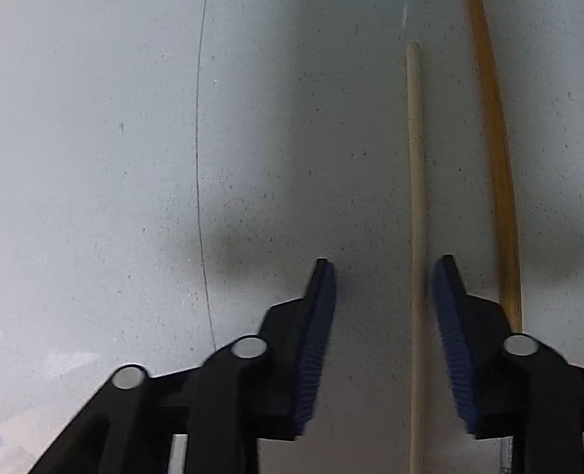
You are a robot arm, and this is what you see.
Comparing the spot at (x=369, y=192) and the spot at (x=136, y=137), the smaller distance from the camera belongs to the spot at (x=369, y=192).
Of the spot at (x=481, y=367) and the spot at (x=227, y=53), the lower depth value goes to the spot at (x=481, y=367).
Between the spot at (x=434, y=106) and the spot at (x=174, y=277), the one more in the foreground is the spot at (x=434, y=106).
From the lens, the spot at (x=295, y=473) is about 0.141 m away.
